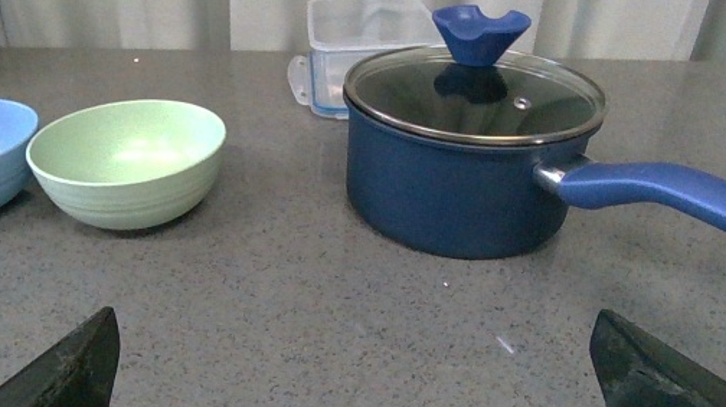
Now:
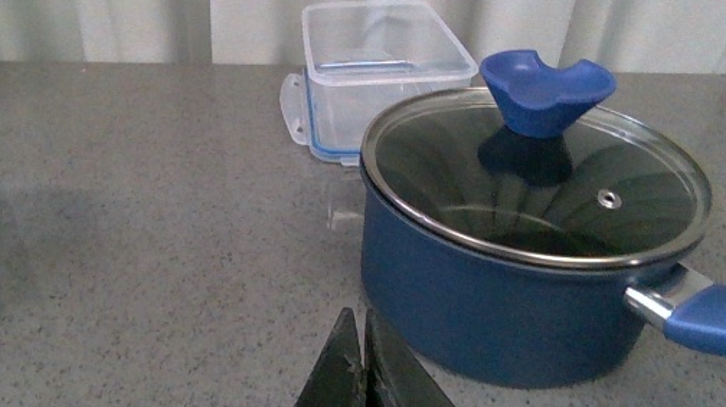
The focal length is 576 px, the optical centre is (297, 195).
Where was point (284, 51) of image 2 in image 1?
[293, 40]
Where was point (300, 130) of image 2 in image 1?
[303, 94]
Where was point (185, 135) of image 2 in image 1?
[207, 101]
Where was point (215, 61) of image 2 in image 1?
[233, 48]
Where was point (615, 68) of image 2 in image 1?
[583, 55]
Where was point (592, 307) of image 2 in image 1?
[509, 180]
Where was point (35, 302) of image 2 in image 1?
hidden
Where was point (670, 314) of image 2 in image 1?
[561, 178]
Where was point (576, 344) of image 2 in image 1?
[502, 215]
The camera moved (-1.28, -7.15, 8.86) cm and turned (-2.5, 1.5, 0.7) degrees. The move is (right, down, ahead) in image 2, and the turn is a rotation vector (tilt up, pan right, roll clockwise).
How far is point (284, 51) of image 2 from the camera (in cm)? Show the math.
Same point in image 1: (293, 40)
Lens distortion: small
With the camera's turn undone = (293, 40) rotated by (2.5, -1.5, -0.7) degrees = (276, 13)
Disparity in y = 13 - 51 = -38 px
Pixels from centre = 13 - 195 = -182 px
Depth = (focal length * move down - pixels from centre * move ahead) / disparity = (576 * (-7.15) - (-182) * 8.86) / (-38) = (-4118.4 - (-1612.52)) / (-38) = -2505.88 / (-38) = 65.9 cm
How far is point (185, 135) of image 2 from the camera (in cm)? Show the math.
Same point in image 1: (207, 101)
Lens distortion: small
With the camera's turn undone = (207, 101) rotated by (2.5, -1.5, -0.7) degrees = (189, 76)
Disparity in y = 76 - 135 = -59 px
Pixels from centre = 76 - 195 = -119 px
Depth = (focal length * move down - pixels from centre * move ahead) / disparity = (576 * (-7.15) - (-119) * 8.86) / (-59) = (-4118.4 - (-1054.34)) / (-59) = -3064.06 / (-59) = 51.9 cm
